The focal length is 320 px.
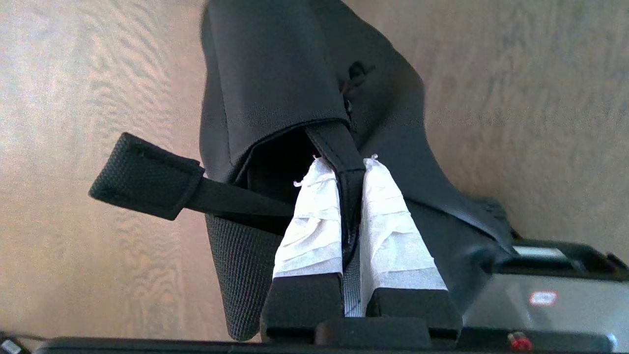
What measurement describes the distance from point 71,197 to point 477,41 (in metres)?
0.807

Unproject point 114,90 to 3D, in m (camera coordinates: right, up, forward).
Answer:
(-0.343, 0.156, 0.535)

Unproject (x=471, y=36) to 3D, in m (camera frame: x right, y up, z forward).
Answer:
(0.253, 0.237, 0.512)

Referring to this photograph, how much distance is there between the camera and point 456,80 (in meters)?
0.542

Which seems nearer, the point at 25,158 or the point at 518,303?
the point at 518,303

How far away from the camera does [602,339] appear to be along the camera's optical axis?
446mm

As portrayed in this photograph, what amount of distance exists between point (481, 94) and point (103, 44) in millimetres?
635

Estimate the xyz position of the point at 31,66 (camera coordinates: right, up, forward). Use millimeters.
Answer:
(-470, 192, 520)

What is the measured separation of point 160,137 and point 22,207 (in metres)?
0.353

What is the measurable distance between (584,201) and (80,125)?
3.234ft

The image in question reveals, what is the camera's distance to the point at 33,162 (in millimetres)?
598

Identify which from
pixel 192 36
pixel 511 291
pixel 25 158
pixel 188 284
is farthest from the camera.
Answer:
pixel 188 284

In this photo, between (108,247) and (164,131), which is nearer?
(164,131)

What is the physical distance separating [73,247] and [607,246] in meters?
1.172

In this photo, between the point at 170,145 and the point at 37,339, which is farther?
the point at 37,339

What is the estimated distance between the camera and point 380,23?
49.9cm

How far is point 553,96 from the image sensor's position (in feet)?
1.822

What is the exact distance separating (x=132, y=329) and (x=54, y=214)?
1.185 ft

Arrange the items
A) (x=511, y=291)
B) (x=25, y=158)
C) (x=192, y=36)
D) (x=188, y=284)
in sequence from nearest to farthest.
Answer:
(x=511, y=291), (x=192, y=36), (x=25, y=158), (x=188, y=284)

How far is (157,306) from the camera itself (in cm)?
77.7

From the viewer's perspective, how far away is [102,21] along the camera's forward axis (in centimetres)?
49.0

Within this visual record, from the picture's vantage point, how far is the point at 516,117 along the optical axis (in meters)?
0.571

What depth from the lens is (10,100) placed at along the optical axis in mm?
546
